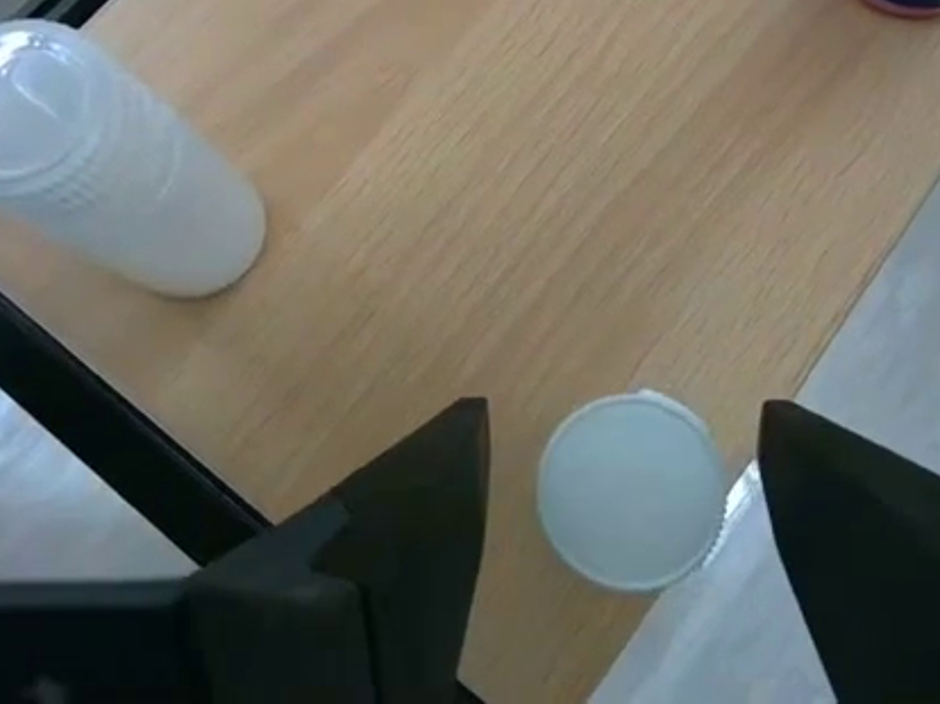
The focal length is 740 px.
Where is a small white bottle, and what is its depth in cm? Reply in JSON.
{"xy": [57, 144], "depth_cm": 11.8}
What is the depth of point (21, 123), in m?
0.117
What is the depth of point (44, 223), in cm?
12.7
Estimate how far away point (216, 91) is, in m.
0.182
